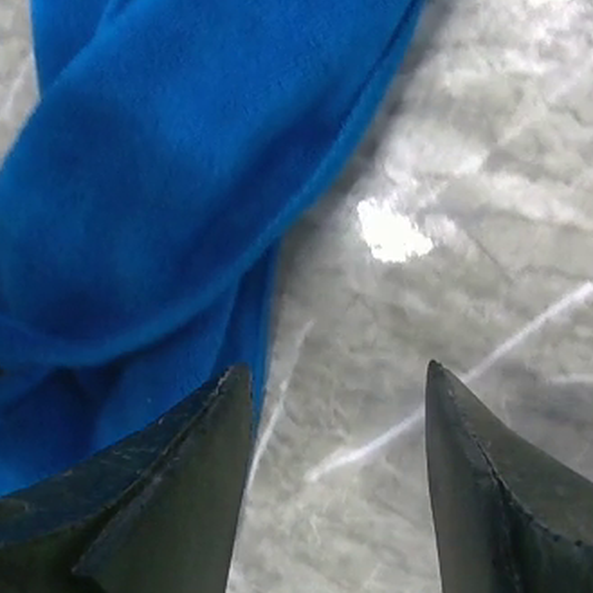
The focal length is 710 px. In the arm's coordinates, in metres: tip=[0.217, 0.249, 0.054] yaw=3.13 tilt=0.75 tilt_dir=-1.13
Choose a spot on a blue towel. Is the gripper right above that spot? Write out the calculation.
Blue towel: pixel (228, 11)
Where the gripper would land: (403, 334)
Offset right in the picture ~ -0.035 m
Offset up in the picture ~ 0.080 m
Picture right, in the arm's axes = (cos(yaw), sin(yaw)) = (cos(3.13), sin(3.13)) = (-1.000, 0.012)
Picture up, in the arm's axes = (-sin(yaw), cos(yaw)) = (-0.012, -1.000)
Move = offset right * picture right + offset up * picture up = -0.035 * (-1.000, 0.012) + 0.080 * (-0.012, -1.000) = (0.034, -0.080) m
Goal = tip + move = (0.217, 0.249) + (0.034, -0.080) = (0.251, 0.169) m
Distance to move = sqrt(0.034**2 + (-0.080)**2) = 0.087 m
Lined up (within 0.02 m)? 0.087 >= 0.02, so no
